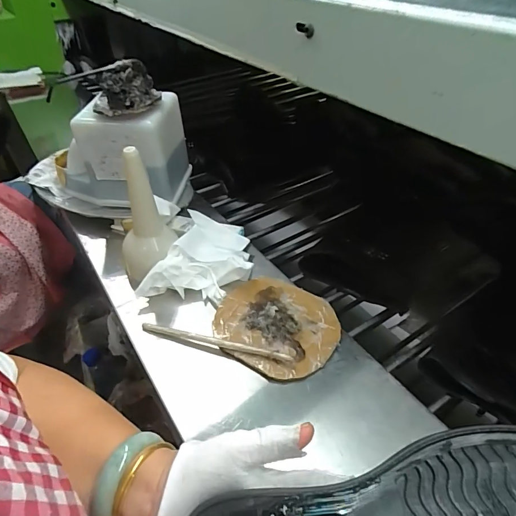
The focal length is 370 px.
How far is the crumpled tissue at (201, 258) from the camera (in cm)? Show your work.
Edges: (197, 211), (140, 297)
Actual span ≈ 15.4 cm
Apparent span = √((197 - 140)² + (297 - 211)²) = 103 px
Distance = focal length · actual span / apparent span = 370 · 15.4 / 103 = 55.3 cm
